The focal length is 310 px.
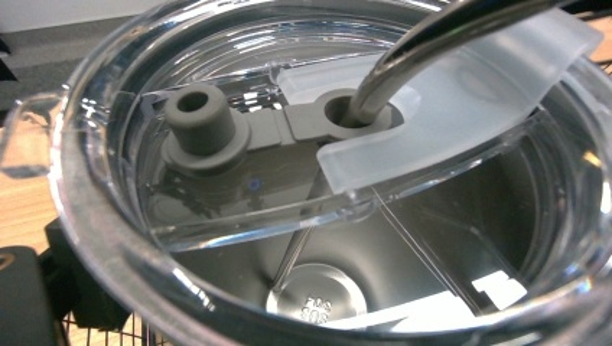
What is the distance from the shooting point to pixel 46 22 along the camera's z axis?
4.347 ft

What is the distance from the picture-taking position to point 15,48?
1331 millimetres

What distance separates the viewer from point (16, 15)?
1.275 m

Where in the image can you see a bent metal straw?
(433, 43)

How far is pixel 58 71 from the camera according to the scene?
1.260m

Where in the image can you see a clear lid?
[446, 101]

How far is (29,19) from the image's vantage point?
51.05 inches

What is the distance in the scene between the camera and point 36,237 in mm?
214
